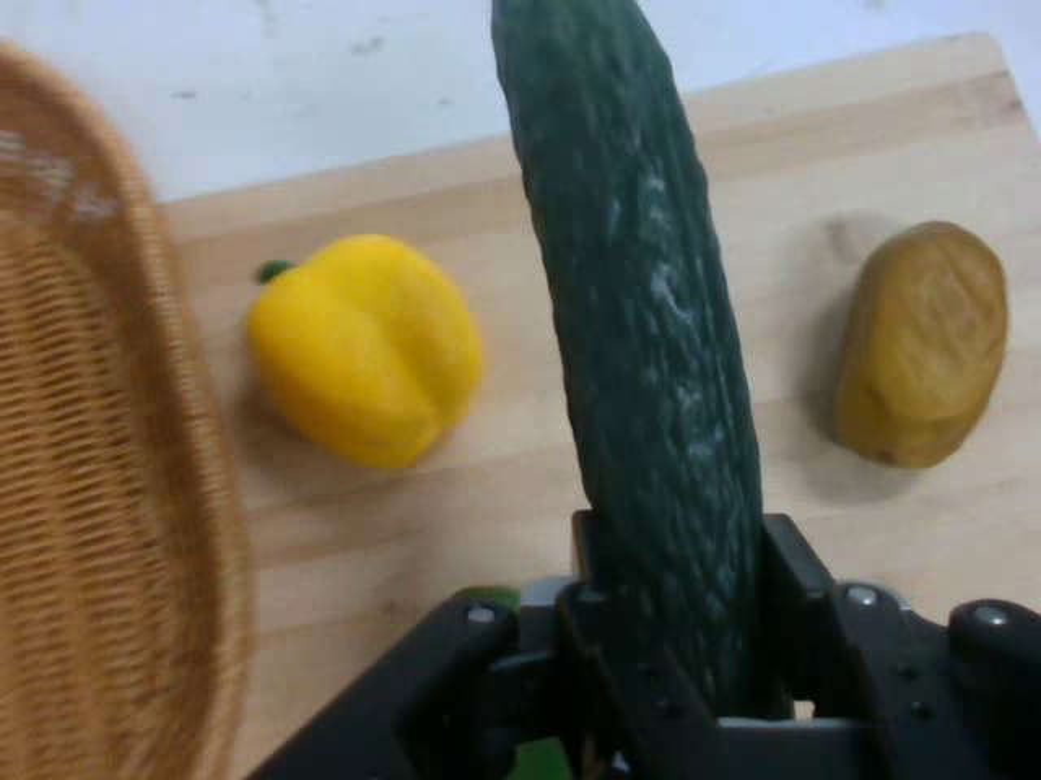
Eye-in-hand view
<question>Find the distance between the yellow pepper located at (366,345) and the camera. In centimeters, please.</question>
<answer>about 32.5 cm</answer>
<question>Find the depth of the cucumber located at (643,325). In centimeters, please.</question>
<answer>about 15.1 cm</answer>
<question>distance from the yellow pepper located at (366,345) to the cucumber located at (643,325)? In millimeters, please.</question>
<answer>about 188 mm</answer>
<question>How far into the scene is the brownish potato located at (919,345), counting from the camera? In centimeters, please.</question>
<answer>about 33.0 cm</answer>
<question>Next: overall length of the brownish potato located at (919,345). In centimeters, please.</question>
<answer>about 8.7 cm</answer>
